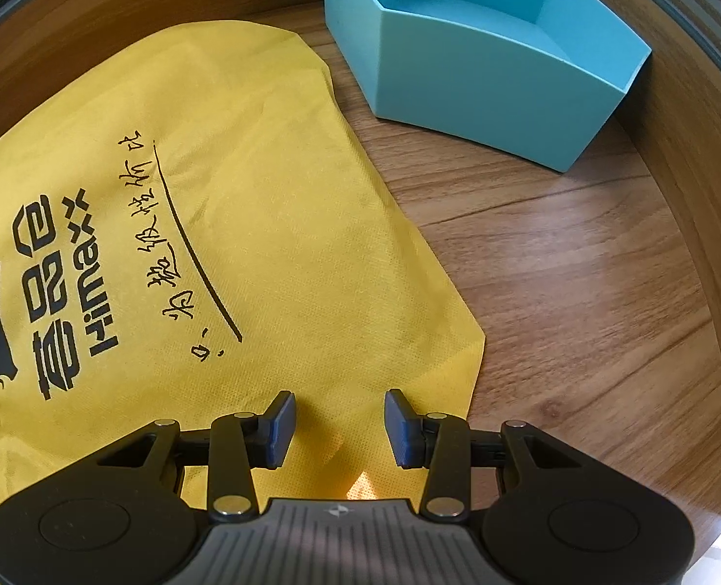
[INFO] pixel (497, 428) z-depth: 6.1 in
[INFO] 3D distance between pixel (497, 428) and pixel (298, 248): 4.9 in
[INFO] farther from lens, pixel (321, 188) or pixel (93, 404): pixel (321, 188)
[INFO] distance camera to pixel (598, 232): 7.5 in
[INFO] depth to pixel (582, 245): 7.4 in
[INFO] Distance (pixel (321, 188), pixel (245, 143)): 2.2 in
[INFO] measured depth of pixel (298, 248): 6.6 in
